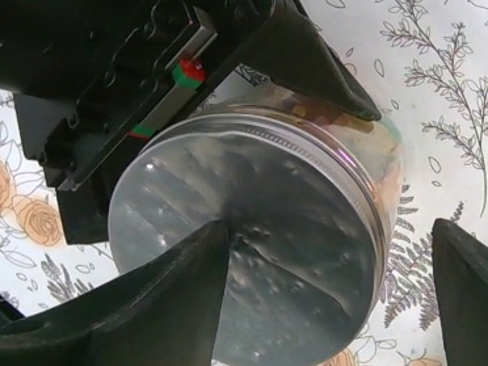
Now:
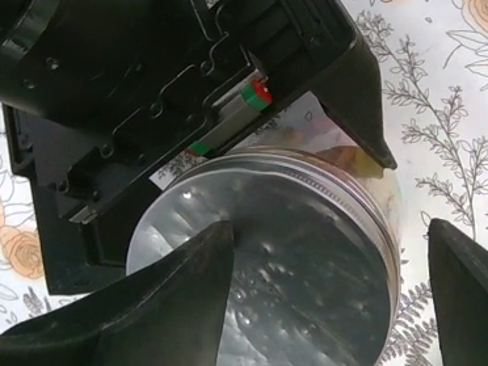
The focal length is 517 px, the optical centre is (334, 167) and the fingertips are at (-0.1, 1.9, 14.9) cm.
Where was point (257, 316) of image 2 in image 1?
[246, 278]
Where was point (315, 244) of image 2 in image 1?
[287, 200]
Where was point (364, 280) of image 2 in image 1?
[340, 231]
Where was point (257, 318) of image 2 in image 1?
[246, 279]
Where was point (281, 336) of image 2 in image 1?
[272, 295]
